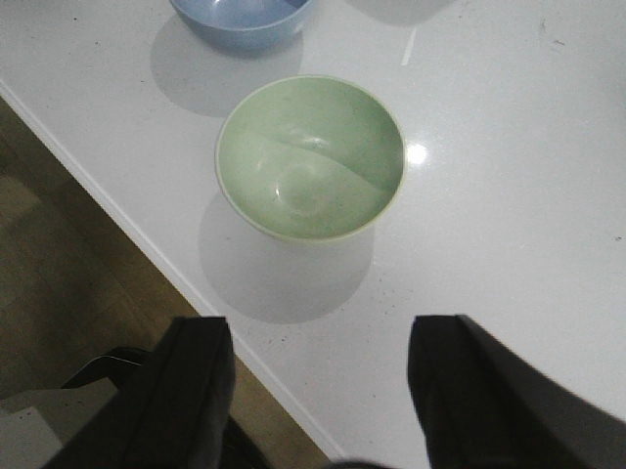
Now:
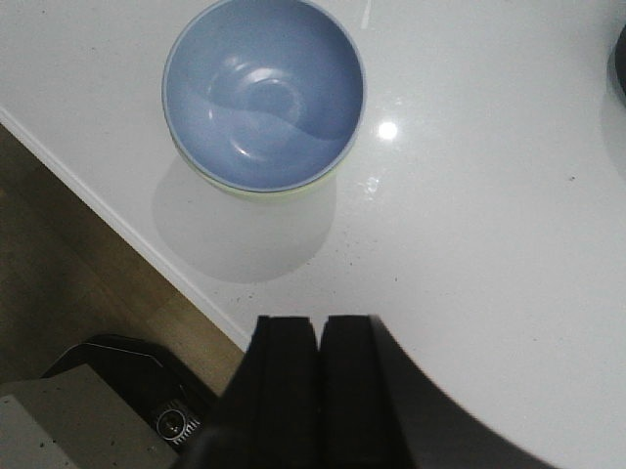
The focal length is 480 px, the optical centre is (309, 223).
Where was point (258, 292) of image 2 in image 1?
[291, 336]
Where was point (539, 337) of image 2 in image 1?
hidden
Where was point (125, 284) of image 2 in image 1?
[149, 298]
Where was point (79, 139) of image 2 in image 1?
[124, 171]
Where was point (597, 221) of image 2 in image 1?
out of view
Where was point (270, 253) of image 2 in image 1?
[304, 296]
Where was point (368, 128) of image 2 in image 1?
[408, 174]
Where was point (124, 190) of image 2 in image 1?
[165, 224]
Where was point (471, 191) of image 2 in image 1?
[512, 245]
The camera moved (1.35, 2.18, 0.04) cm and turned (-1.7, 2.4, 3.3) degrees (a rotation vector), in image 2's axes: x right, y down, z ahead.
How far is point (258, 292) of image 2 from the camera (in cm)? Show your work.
Match in image 1: (291, 336)
Lens distortion: small
With the camera's turn undone = (291, 336) rotated by (1.7, -2.4, -3.3) degrees = (277, 323)
Disparity in y = 323 − 292 = 31 px
Pixels from centre = 323 − 223 = 100 px
Depth = (focal length × move down − pixels from centre × move ahead) ÷ disparity = (480 × 2.18 − 100 × 0.04) ÷ 31 = (1046.4 − 4) ÷ 31 = 1042.4 ÷ 31 = 33.6 cm
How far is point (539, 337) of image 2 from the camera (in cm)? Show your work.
Match in image 1: hidden, so can't triangulate
Depth ≈ 34.5 cm
